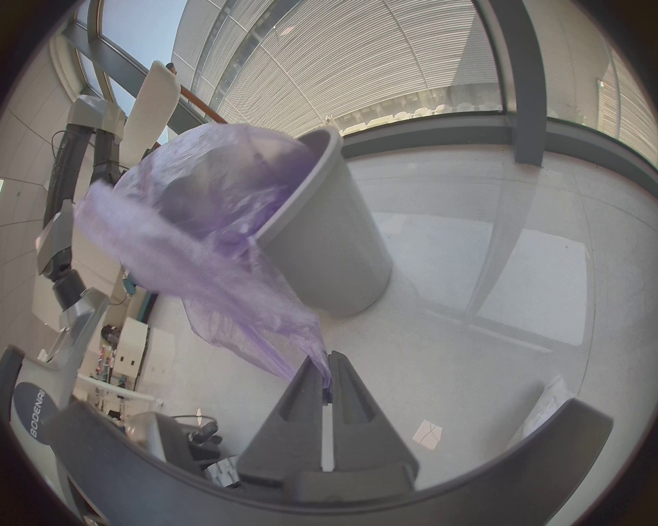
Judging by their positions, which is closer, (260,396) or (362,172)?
(260,396)

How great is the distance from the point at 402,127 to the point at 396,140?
48 mm

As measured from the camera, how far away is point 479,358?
16.4cm

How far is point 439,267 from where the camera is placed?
0.850 feet

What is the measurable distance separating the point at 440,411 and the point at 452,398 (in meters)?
0.023

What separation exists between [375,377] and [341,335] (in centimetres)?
9.4

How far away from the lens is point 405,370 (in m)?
0.214

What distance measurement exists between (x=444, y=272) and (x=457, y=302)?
0.054 meters

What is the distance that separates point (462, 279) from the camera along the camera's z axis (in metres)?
0.228

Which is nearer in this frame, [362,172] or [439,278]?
[439,278]

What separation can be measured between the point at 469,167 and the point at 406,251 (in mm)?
257

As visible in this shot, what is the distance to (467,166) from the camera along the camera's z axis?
303mm

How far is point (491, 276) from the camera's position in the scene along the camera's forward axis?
0.202 m

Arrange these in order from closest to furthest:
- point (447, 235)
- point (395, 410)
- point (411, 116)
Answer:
point (395, 410) → point (447, 235) → point (411, 116)

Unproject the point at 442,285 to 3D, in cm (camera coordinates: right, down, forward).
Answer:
(17.4, 3.3, 24.3)

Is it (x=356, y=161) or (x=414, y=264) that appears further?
(x=356, y=161)

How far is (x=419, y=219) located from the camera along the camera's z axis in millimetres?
322

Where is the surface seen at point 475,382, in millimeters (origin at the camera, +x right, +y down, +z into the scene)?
(181, 145, 153)

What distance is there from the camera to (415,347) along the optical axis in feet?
0.732

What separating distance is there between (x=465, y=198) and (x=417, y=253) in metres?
0.153

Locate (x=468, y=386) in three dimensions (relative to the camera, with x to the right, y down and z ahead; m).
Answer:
(0.173, 0.151, 0.155)

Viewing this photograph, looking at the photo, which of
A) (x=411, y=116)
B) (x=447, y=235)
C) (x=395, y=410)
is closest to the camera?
(x=395, y=410)

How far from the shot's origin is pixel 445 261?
25.7 centimetres
